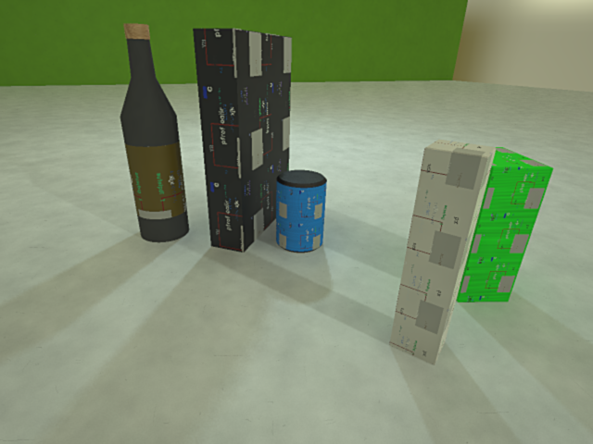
(1) depth of the can seen at x=300, y=210
Options: 733 millimeters | 507 millimeters
Solution: 507 millimeters
(2) Tell me the distance between the camera and the spot at pixel x=574, y=400.
Options: 317 millimeters | 556 millimeters | 181 millimeters | 104 millimeters
Solution: 317 millimeters
(3) Give me the depth of the bottle seen at x=152, y=146.
Options: 497 millimeters | 900 millimeters
Solution: 497 millimeters
